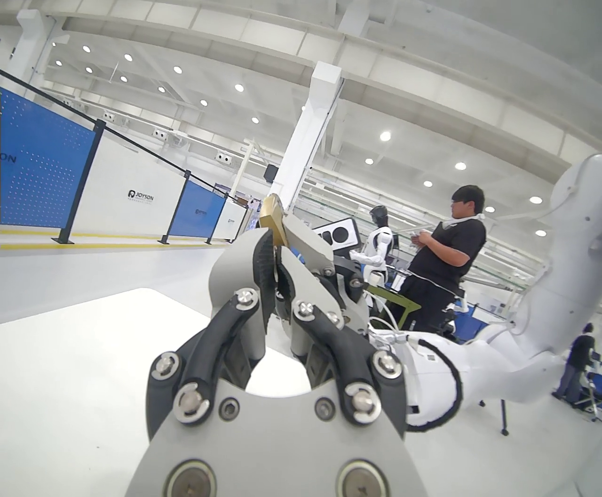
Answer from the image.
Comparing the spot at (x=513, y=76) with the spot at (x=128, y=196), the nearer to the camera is the spot at (x=128, y=196).
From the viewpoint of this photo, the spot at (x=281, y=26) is 5.92 m away.
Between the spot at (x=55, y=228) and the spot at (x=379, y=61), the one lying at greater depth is the spot at (x=379, y=61).
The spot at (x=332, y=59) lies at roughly 5.89 m from the camera.
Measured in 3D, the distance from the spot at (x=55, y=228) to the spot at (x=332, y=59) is 7.25 m.
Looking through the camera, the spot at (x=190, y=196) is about 3.57 m away.
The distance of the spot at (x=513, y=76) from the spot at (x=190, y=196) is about 8.77 m.
